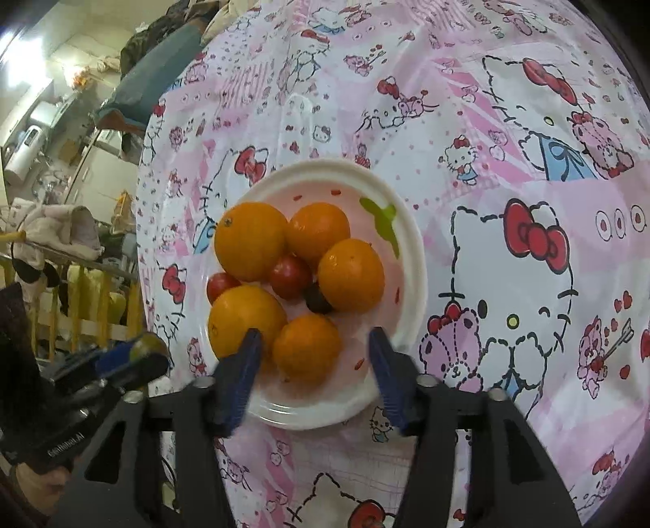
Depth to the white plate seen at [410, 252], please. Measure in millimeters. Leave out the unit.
130
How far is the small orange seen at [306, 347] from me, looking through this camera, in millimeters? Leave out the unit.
134
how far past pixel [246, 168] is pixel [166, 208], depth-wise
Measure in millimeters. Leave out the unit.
45
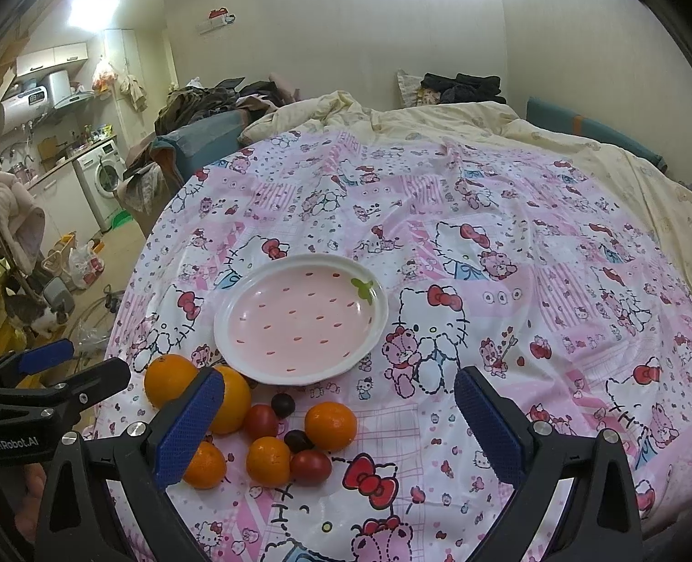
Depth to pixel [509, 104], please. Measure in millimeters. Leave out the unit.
1191
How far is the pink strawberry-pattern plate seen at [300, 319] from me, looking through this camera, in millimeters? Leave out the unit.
331
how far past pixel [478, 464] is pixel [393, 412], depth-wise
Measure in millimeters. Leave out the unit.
55
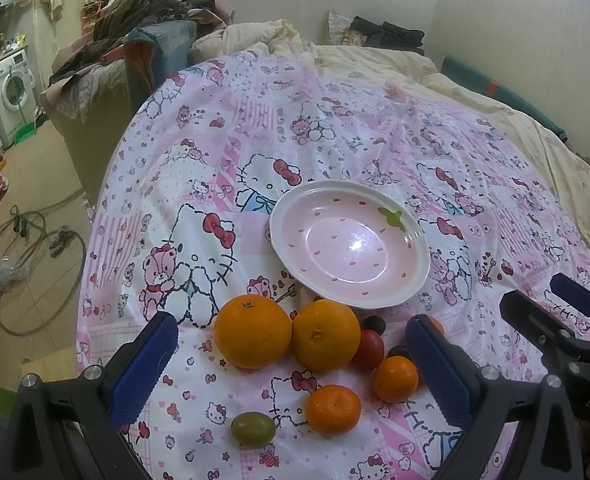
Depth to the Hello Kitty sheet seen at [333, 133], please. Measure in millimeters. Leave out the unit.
453
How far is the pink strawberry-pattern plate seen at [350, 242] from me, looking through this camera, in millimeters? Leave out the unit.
336
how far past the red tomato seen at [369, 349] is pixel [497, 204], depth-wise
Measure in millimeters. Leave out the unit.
196
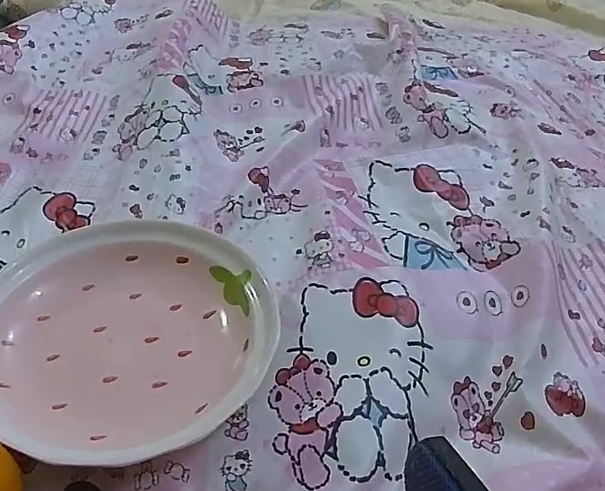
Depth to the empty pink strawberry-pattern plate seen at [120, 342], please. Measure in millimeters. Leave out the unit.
311
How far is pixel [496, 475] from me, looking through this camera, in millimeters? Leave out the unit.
245
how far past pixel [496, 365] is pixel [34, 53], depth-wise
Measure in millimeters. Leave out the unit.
260
